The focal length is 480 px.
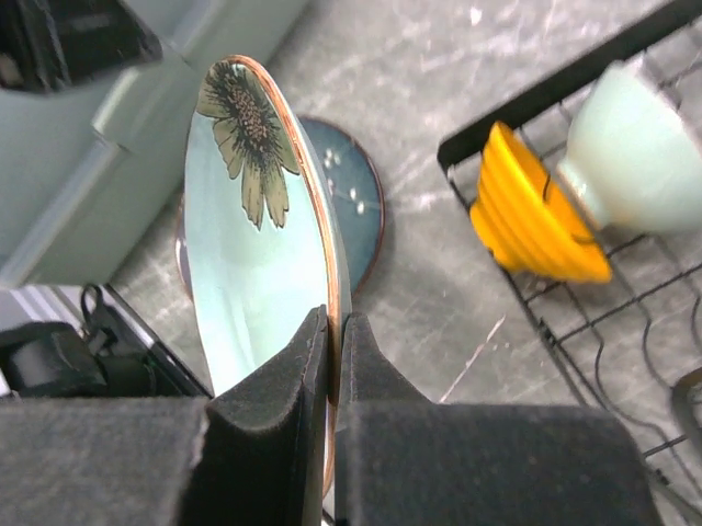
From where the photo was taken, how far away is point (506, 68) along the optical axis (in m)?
0.420

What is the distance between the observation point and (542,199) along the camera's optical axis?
0.270m

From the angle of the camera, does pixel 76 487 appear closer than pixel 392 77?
Yes

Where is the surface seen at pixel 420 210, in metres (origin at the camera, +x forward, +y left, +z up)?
(0.421, -0.062, 0.046)

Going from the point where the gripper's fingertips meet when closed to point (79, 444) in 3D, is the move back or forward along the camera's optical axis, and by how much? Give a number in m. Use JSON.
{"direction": "back", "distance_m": 0.118}

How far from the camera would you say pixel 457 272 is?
39.9 cm

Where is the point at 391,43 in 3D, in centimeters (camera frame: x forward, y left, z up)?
(46.3, -3.9, 21.6)

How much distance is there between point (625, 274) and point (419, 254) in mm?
160

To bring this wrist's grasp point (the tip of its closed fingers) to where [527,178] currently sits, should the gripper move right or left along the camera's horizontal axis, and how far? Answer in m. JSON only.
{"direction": "right", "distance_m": 0.106}

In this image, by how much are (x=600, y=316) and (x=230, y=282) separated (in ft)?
0.908

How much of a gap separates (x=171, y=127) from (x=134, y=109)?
51mm

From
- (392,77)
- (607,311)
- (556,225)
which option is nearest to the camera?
(556,225)

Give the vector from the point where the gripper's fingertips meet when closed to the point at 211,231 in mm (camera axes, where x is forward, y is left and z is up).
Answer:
(95, 68, 34)

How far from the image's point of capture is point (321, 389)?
8.4cm

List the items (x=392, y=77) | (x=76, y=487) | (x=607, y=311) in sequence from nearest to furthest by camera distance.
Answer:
(x=76, y=487)
(x=607, y=311)
(x=392, y=77)

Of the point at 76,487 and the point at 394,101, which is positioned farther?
the point at 394,101

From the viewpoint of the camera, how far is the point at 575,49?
40.3 cm

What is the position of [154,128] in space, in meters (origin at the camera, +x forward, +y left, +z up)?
(0.418, 0.173, 0.118)

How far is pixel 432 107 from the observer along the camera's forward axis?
43.5 centimetres

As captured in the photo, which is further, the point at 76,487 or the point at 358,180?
the point at 358,180

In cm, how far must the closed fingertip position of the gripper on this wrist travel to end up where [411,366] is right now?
26.3

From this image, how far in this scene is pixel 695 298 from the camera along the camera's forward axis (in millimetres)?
338

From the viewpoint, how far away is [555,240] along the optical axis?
10.57 inches

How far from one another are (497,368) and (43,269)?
401 millimetres

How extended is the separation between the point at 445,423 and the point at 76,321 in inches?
22.70

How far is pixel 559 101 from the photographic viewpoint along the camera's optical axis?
1.170 ft

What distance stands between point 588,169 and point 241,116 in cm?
21.8
